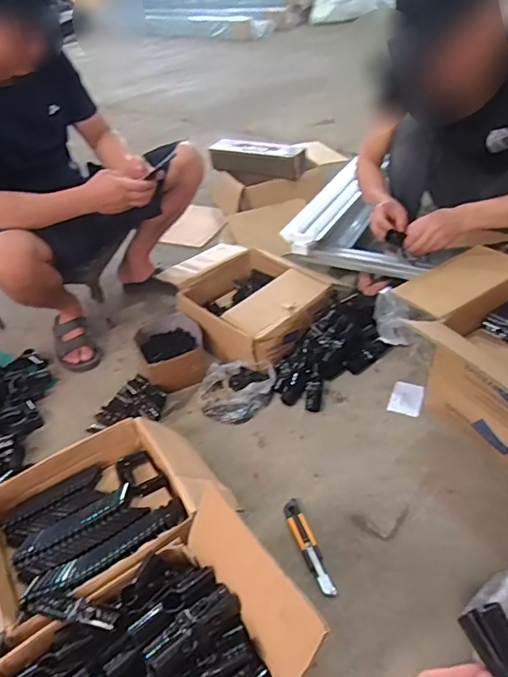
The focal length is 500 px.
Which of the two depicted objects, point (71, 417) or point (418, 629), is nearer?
point (418, 629)

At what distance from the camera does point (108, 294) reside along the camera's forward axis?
1567 millimetres

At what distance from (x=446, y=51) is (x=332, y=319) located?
24.24 inches

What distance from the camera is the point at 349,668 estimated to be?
0.758 meters

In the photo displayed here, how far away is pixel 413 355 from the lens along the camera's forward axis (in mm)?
1227

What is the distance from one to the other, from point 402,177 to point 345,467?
2.458 ft

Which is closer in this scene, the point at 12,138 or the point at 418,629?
the point at 418,629

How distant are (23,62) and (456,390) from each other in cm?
111.3

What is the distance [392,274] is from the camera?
1.328m

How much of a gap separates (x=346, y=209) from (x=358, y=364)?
0.427m

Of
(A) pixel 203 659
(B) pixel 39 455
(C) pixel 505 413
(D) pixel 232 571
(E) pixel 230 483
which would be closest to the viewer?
(A) pixel 203 659

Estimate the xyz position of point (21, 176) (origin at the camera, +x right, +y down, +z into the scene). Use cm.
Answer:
(-60.1, -41.9, 129.5)

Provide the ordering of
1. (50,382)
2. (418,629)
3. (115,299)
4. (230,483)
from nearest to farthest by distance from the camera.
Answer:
(418,629) → (230,483) → (50,382) → (115,299)

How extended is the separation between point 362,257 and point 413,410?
459 mm

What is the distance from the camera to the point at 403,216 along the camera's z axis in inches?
42.79

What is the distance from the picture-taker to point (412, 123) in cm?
119.4

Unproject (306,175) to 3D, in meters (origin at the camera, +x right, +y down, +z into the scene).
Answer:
(0.196, -0.610, 1.867)

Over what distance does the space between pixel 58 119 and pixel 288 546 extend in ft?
3.877

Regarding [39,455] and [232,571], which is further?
[39,455]

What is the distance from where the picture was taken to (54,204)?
1.134 metres

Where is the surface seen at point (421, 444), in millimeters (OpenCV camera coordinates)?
(346, 220, 1034)

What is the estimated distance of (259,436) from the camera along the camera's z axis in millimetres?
1112

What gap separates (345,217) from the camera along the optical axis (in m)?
1.351
